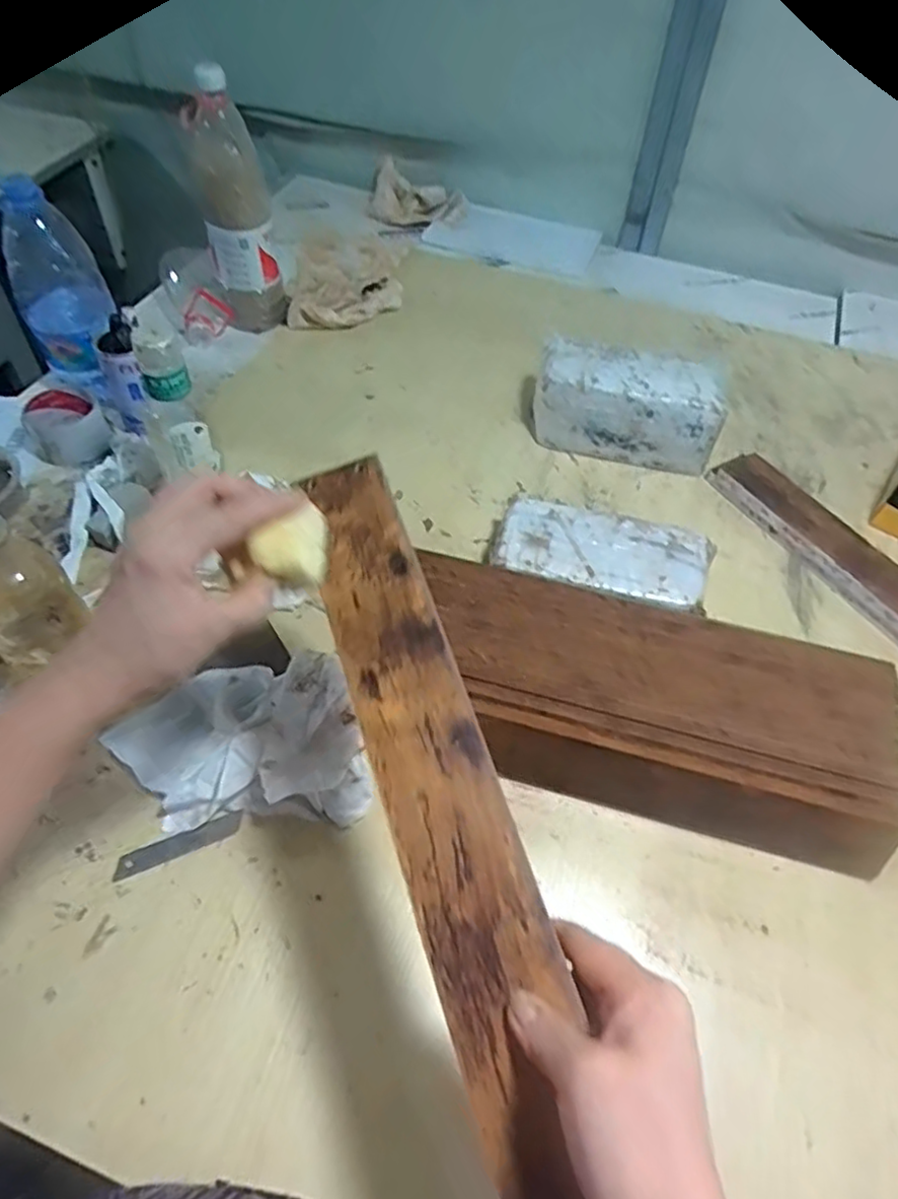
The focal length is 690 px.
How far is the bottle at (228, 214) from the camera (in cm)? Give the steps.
Endpoints: (198, 63), (270, 330)
True span ≈ 33.6 cm
Span in the image = √((270 − 198)² + (330 − 63)²) = 277 px
Depth = focal length × true span ÷ span in the image = 690 × 33.6 ÷ 277 = 83.7 cm
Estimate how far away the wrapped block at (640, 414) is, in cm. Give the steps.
Endpoints: (534, 389), (723, 426)
True span ≈ 23.1 cm
Span in the image = √((723 − 534)² + (426 − 389)²) = 193 px
Depth = focal length × true span ÷ span in the image = 690 × 23.1 ÷ 193 = 82.6 cm
